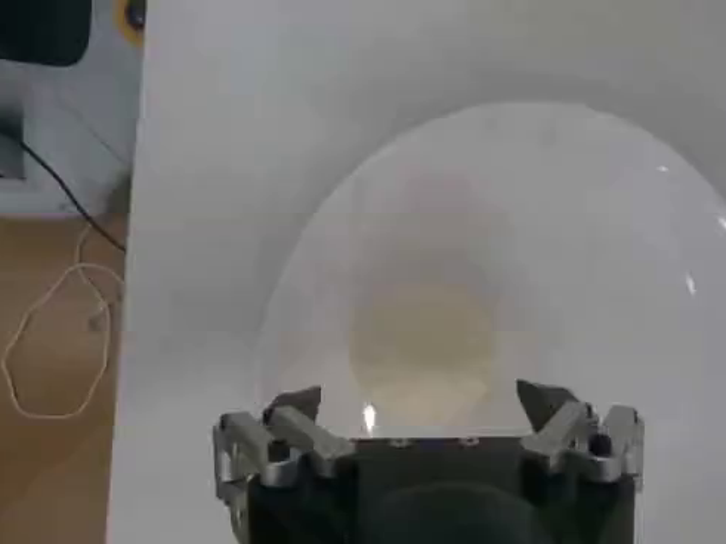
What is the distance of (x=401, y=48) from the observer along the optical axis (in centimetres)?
27.7

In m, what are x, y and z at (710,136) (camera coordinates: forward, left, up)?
(0.294, -0.225, 0.088)

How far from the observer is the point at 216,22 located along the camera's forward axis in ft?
0.88

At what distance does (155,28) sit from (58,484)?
1.06m

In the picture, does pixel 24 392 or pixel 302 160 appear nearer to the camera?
pixel 302 160

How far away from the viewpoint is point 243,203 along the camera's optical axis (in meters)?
0.27

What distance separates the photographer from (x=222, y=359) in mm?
273

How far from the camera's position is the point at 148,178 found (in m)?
0.27

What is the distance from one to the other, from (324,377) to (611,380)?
0.18 metres

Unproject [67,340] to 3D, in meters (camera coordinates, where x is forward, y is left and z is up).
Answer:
(0.999, 0.588, -0.138)

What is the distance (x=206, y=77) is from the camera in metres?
0.27

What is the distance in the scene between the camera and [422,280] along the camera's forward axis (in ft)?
0.90

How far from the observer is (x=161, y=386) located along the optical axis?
271mm

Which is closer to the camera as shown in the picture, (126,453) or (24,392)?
(126,453)

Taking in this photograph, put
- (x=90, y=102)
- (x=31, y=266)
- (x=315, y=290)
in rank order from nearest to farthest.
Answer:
(x=315, y=290), (x=90, y=102), (x=31, y=266)

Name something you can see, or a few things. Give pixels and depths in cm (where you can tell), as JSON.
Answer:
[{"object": "baozi", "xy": [425, 340], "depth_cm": 27.6}, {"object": "cable", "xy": [58, 357]}]

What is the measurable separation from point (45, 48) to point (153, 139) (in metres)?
0.61

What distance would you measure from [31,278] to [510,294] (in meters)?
1.02
